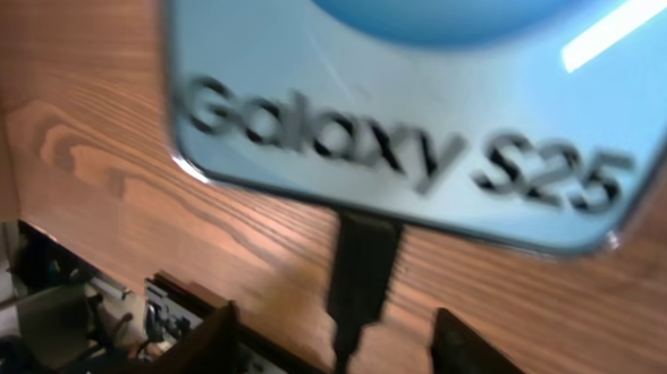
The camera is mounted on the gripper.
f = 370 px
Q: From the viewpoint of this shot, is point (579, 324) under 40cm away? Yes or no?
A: yes
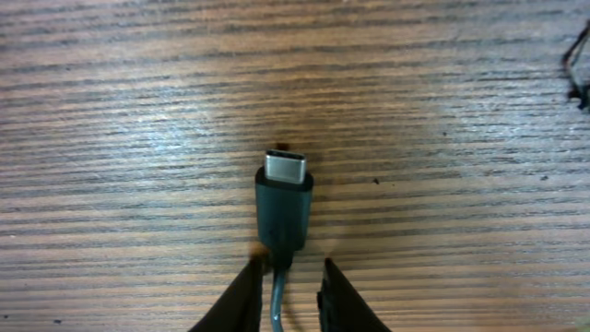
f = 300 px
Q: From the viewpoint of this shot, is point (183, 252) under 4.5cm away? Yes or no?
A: no
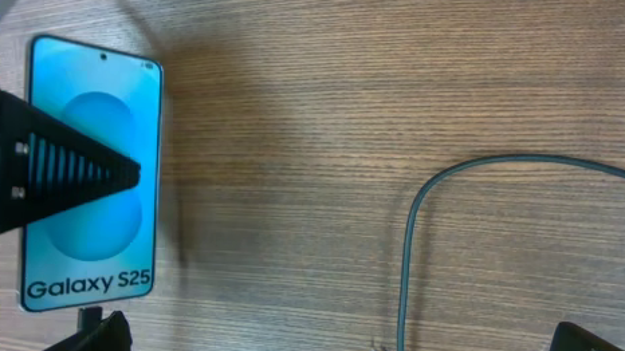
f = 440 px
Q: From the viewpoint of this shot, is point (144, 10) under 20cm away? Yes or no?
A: no
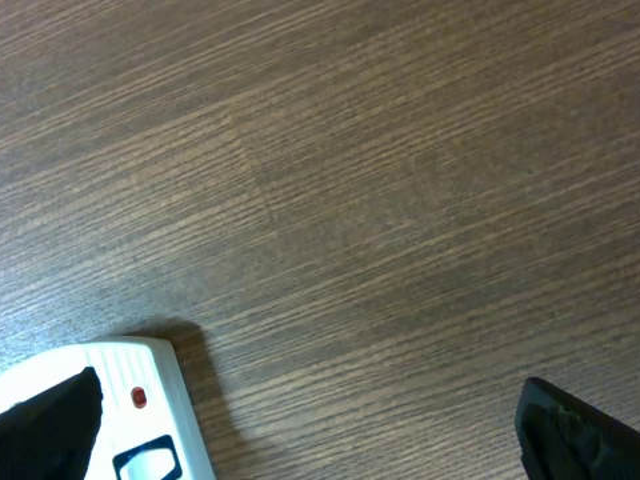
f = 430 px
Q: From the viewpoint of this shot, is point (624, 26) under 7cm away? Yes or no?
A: no
